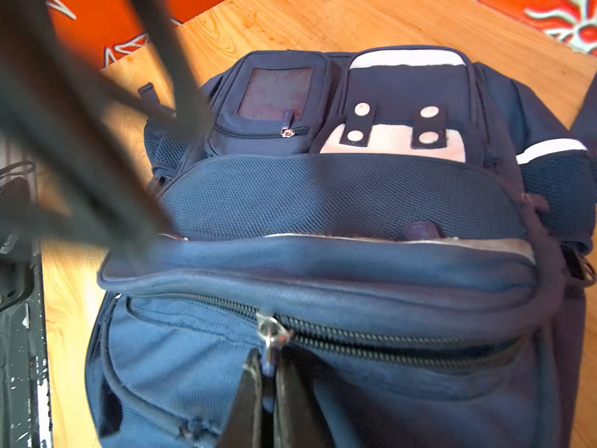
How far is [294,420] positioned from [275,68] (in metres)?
0.33

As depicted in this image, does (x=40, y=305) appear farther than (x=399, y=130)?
Yes

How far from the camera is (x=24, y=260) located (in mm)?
290

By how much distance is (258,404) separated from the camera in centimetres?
6.8

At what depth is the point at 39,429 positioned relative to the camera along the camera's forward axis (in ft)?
0.74

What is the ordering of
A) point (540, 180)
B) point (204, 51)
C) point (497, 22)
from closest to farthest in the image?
point (540, 180) → point (497, 22) → point (204, 51)

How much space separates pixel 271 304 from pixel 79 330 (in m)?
0.30

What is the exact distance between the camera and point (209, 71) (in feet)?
1.33

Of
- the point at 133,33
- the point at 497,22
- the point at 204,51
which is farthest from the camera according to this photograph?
the point at 133,33

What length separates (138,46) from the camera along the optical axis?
494mm

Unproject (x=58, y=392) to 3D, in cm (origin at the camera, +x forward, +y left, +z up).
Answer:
(23.4, 24.7, -16.3)

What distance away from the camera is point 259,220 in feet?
0.48

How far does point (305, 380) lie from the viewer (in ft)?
0.26

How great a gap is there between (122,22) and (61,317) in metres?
0.52

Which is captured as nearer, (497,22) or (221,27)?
(497,22)

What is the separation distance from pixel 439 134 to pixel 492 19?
300mm

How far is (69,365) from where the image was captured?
243mm

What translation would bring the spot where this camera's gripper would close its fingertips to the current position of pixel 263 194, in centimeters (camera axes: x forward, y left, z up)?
(6.4, 1.1, 6.6)

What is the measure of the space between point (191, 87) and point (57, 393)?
0.33 meters

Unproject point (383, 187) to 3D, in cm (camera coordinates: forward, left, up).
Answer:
(15.6, -4.9, 2.0)

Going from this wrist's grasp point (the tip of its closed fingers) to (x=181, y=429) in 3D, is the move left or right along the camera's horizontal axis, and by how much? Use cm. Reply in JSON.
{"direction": "left", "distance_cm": 3.4}

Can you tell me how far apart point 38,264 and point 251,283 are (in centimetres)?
38.4

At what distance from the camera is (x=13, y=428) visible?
0.23 m

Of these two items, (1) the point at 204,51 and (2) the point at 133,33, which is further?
(2) the point at 133,33

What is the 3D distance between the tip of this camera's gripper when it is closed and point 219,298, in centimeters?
2.8

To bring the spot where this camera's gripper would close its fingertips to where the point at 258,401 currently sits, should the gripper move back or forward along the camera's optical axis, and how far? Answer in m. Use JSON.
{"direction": "back", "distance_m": 0.027}

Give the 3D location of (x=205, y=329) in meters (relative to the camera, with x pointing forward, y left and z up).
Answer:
(0.107, 0.041, -0.043)
